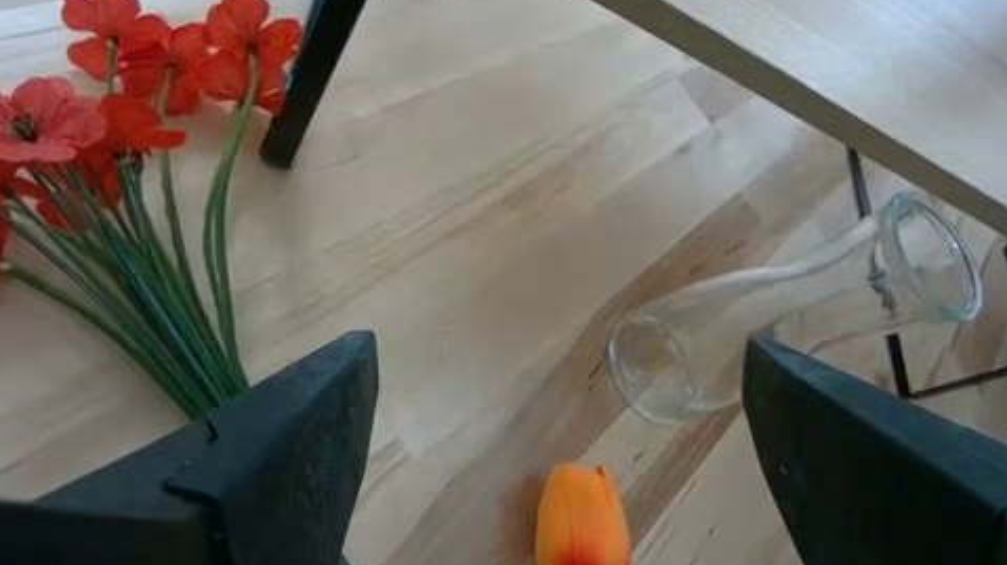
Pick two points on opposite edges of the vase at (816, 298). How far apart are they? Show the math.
Actual span ≈ 15.4 cm
Endpoints: (610, 374), (964, 245)
Apparent span = sqrt((964 - 610)^2 + (374 - 245)^2) = 377 px
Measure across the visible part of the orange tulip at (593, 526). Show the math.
Actual span ≈ 3.3 cm
Endpoints: (537, 526), (625, 526)
Apparent span = 625 - 537 = 88 px
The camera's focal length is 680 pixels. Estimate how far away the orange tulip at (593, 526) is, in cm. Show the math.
Depth = focal length * actual span / apparent span = 680 * 3.3 / 88 = 25.5 cm
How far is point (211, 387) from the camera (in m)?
0.225
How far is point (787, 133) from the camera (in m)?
0.485
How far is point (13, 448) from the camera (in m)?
0.201
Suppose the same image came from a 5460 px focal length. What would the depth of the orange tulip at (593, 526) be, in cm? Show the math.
Depth = focal length * actual span / apparent span = 5460 * 3.3 / 88 = 204.8 cm
